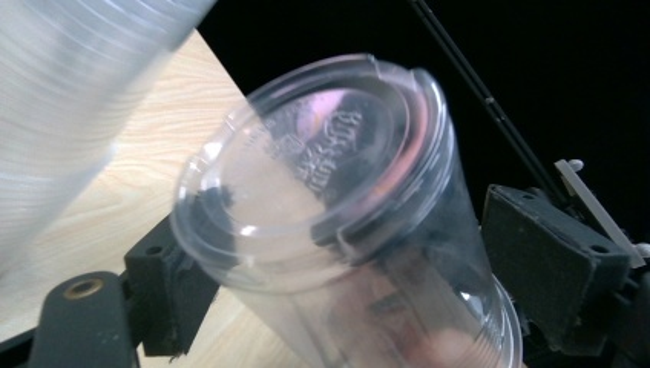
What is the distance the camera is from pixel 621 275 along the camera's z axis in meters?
0.062

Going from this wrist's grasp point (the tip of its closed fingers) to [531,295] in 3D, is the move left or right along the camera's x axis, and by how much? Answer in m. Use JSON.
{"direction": "right", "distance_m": 0.038}

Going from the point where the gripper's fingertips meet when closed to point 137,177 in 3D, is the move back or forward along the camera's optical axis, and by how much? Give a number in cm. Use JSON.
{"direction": "forward", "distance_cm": 15.7}

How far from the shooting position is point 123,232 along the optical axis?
231 mm

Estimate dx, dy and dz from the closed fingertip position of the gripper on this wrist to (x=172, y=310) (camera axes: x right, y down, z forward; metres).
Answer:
(-0.040, 0.018, -0.047)

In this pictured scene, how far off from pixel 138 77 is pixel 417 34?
0.722m

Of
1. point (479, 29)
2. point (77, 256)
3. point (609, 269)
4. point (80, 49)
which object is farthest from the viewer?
point (479, 29)

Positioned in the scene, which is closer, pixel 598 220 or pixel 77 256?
pixel 598 220

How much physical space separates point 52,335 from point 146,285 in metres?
0.016

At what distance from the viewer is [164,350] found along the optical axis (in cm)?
6.7

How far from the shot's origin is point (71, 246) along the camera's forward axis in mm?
198

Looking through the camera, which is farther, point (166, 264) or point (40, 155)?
point (40, 155)

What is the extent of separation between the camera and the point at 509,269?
0.272ft

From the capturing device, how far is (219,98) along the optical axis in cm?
47.0

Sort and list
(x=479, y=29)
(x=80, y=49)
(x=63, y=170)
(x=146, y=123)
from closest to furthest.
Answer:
(x=80, y=49)
(x=63, y=170)
(x=146, y=123)
(x=479, y=29)

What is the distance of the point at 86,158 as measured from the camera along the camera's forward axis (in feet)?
0.419

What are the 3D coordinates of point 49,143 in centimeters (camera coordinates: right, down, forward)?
(-9.2, -1.3, 11.0)

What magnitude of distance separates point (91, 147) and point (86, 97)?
0.027 meters

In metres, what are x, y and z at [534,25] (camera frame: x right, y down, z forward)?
(0.403, -0.303, 0.630)

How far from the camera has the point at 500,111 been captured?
67.3 cm

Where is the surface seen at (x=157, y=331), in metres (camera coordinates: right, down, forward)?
(-0.033, 0.030, 0.066)

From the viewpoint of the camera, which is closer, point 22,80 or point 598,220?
point 22,80

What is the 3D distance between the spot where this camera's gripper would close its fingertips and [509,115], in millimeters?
681

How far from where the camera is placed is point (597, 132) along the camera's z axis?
0.607m

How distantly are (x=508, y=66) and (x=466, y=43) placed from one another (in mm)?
95
